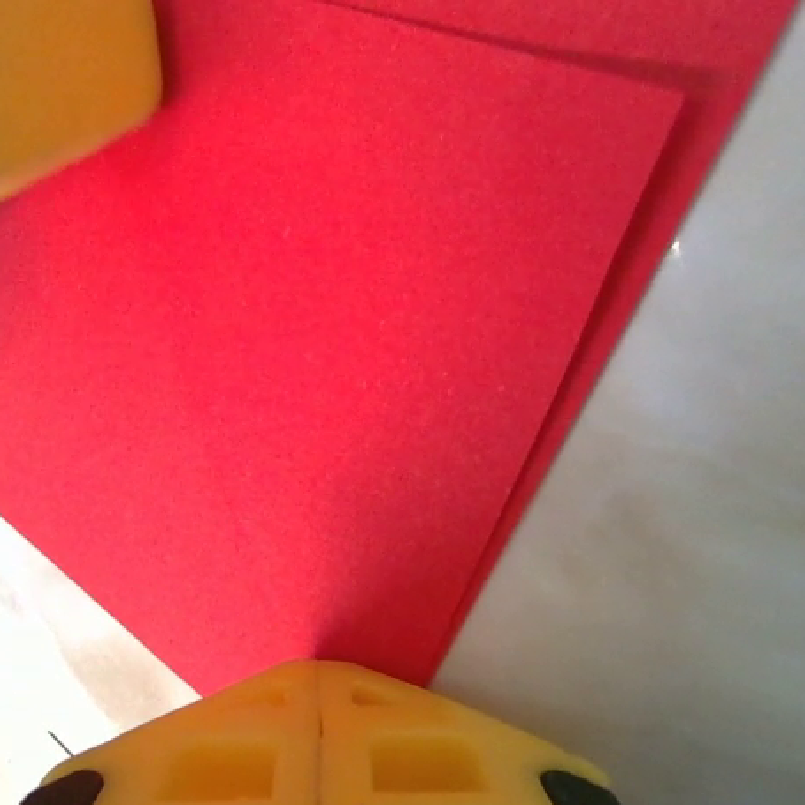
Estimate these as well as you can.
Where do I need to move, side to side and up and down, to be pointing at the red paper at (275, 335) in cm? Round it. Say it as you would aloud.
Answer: Left by one centimetre / up by five centimetres.
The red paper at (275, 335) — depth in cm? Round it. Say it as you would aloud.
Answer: Eight centimetres.
